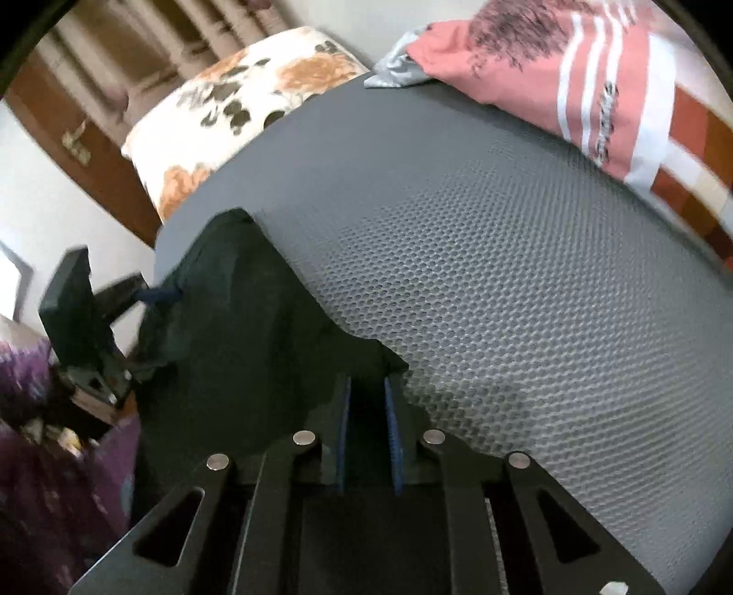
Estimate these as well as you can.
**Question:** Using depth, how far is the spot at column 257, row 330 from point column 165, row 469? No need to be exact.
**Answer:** 14 centimetres

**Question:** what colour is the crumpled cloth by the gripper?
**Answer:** black

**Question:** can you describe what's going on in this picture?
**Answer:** a dark gripper is reaching over a crumpled black cloth lying on a grey surface with a mesh texture. a floral cushion sits at the far end and some pink, white and brown striped fabric is at the top right. off to the left there's a blurry dark device and some purple cloth.

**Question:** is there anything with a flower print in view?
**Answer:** yes, there's a pale cushion with orange flowers near the top left.

